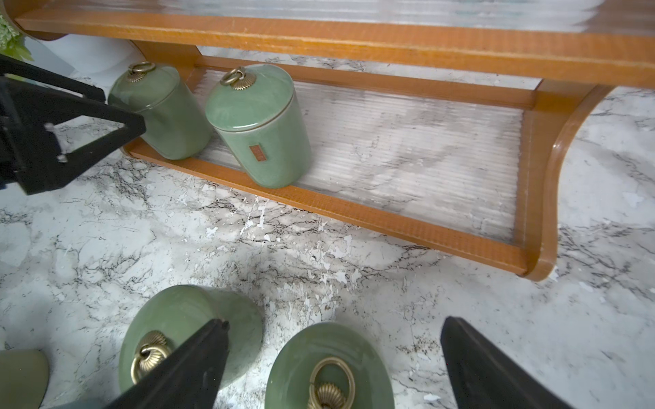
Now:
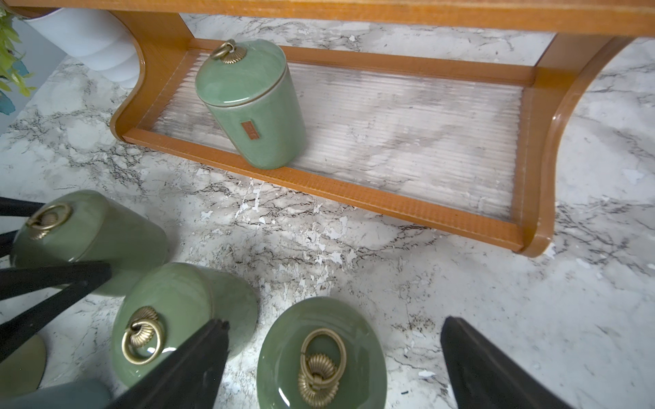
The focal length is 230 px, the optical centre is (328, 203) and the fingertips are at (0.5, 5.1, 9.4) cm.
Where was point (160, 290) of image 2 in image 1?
[168, 314]
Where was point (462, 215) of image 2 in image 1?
[466, 238]
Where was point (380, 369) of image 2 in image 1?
[388, 395]
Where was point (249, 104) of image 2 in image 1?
[257, 129]
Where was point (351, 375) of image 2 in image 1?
[359, 404]
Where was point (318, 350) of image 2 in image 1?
[326, 379]
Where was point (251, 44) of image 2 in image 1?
[259, 70]
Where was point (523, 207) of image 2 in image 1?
[526, 230]
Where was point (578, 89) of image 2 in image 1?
[577, 119]
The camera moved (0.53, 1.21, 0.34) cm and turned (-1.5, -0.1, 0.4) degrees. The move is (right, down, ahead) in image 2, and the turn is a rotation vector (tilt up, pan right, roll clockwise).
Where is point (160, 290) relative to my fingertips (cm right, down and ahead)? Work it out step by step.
In image 1: (168, 314)
Lens distortion: small, but non-square pixels can throw off triangulation
Depth ≈ 15.4 cm
Right of the camera ≈ -11.4 cm
Down from the camera ≈ 5.5 cm
From the fingertips = (right, down, depth) − fingertips = (-11.4, 5.5, 15.4) − (0.5, 5.1, 9.4) = (-11.9, 0.4, 6.0) cm
Is that point where the fingertips would close? no
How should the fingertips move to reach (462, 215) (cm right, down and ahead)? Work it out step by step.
In image 1: (466, 238)
Lens distortion: small, but non-square pixels can throw off triangulation
Depth ≈ 20.0 cm
Right of the camera = (x − centre x) × depth / focal length = (462 − 328) × 20.0 / 230 = 11.7 cm
Down from the camera = (y − centre y) × depth / focal length = (215 − 203) × 20.0 / 230 = 1.0 cm
From the fingertips = (right, down, depth) − fingertips = (11.7, 1.0, 20.0) − (0.5, 5.1, 9.4) = (11.2, -4.1, 10.6) cm
Is that point where the fingertips would close? no
